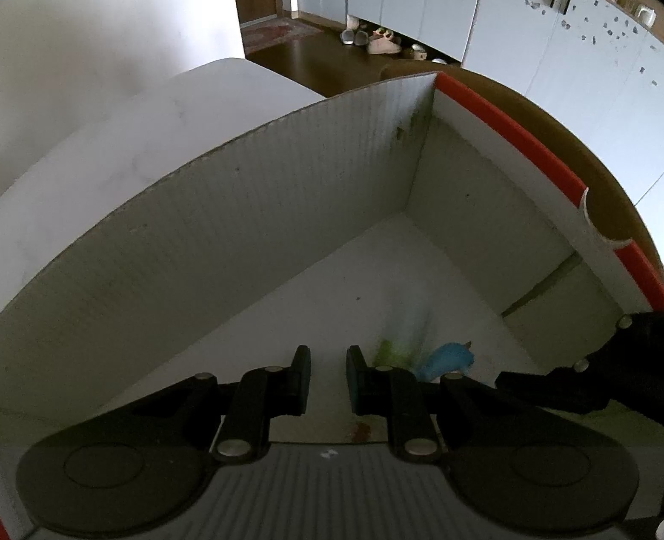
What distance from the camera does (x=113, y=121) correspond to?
32.9 centimetres

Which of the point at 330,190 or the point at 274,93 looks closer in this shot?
the point at 330,190

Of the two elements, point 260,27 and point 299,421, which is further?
point 260,27

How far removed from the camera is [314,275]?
236 mm

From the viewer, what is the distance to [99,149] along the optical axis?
30.1cm

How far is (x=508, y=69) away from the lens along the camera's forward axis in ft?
3.791

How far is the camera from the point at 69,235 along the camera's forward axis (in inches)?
9.50

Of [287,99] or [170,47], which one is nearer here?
[287,99]

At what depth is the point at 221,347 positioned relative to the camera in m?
0.207

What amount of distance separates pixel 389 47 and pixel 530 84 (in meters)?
0.964

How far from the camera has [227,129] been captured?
0.323m

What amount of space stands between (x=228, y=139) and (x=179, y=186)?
22.4 cm

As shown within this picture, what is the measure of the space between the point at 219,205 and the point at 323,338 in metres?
0.114

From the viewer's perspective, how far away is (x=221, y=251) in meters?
0.168

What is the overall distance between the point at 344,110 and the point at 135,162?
0.269 metres

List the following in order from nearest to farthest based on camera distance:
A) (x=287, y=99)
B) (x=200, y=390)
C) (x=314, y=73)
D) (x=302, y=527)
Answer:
(x=302, y=527) → (x=200, y=390) → (x=287, y=99) → (x=314, y=73)

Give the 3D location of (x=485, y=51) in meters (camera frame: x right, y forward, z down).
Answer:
(0.776, 1.176, -1.122)

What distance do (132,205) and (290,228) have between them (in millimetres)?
100

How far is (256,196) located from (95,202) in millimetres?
240

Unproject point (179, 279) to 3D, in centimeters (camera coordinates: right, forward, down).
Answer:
(-8.4, 15.9, 0.5)

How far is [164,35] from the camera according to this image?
0.608m

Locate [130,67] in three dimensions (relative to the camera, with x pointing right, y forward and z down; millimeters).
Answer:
(-568, 613, -575)

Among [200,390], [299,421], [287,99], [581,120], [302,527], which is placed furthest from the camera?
[581,120]
